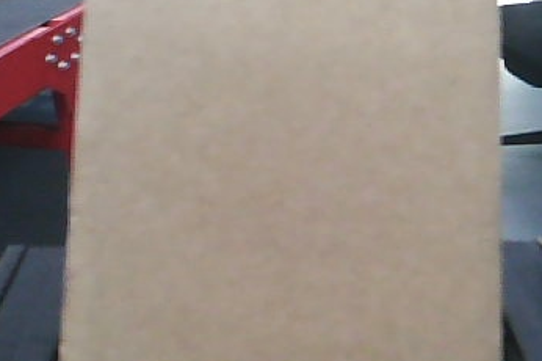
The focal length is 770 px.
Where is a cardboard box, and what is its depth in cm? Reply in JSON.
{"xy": [289, 123], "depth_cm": 8.3}
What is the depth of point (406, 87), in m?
0.082
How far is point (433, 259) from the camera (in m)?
0.081
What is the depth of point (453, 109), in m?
0.082
